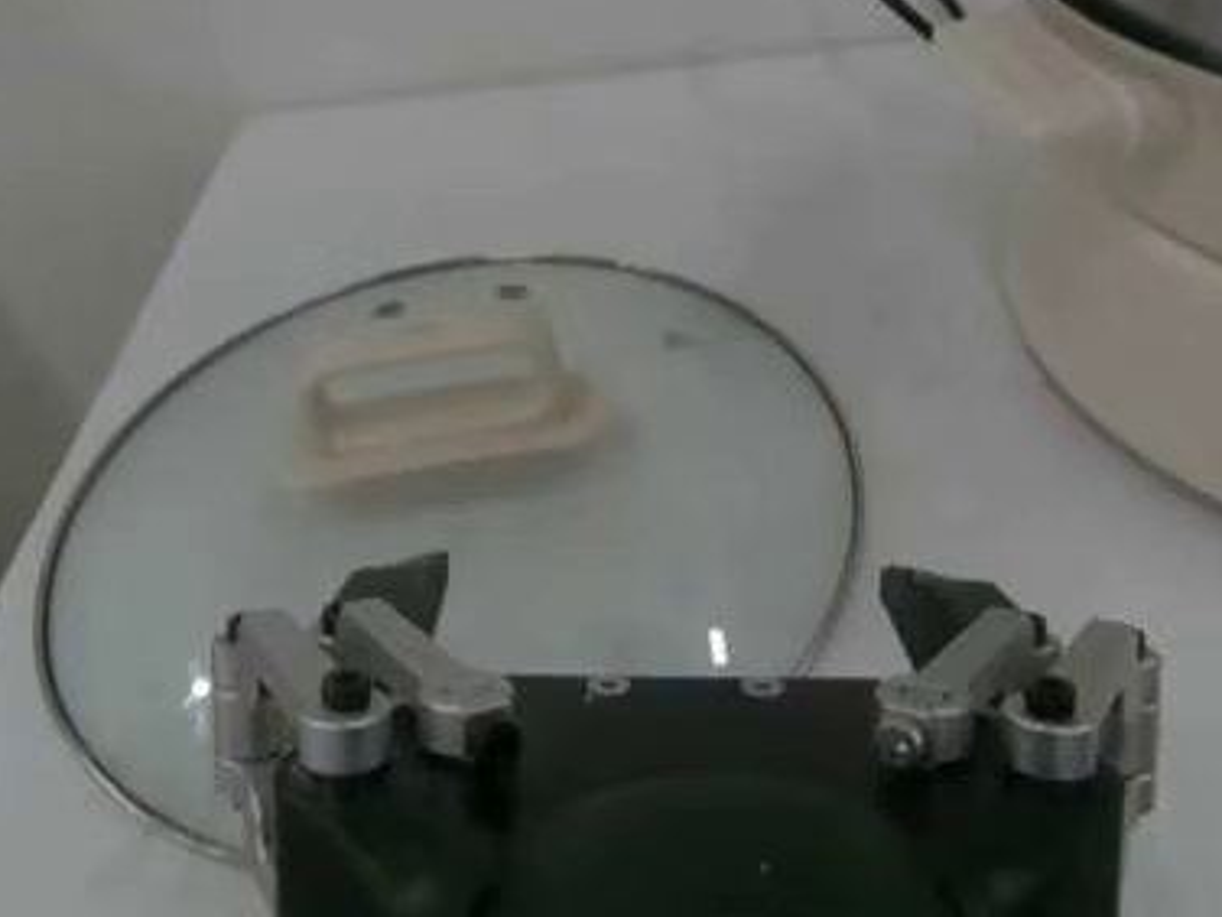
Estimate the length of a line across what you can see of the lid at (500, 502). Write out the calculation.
Physical size ≈ 28.4 cm
Opposite edges: (37, 646), (829, 400)
Size in pixels = √((829 − 37)² + (646 − 400)²) = 829 px
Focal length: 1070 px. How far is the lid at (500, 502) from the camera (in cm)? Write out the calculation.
Depth = focal length × physical size / size in pixels = 1070 × 28.4 / 829 = 36.7 cm
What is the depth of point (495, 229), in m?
0.525
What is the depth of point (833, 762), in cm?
14.7
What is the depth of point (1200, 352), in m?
0.328
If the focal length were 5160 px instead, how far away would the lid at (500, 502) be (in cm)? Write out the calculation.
Depth = focal length × physical size / size in pixels = 5160 × 28.4 / 829 = 176.8 cm
